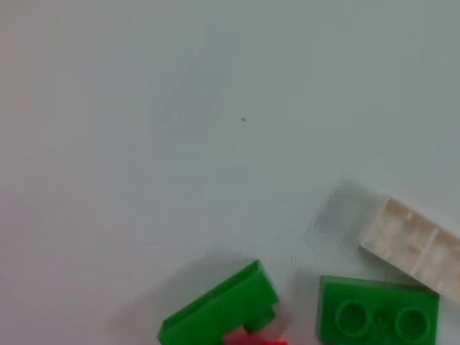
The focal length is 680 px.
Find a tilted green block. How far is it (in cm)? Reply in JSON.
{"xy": [220, 327], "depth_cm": 17.5}
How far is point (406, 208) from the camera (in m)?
0.182
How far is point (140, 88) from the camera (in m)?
0.195
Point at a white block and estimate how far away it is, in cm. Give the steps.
Location: (424, 245)
Edges: (411, 274), (440, 226)
Apparent size = sqrt((440 - 411)^2 + (274 - 226)^2) = 56 px
Physical size: about 1.5 cm
Depth = focal length * physical size / apparent size = 680 * 1.5 / 56 = 18.2 cm
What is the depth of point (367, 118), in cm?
19.6
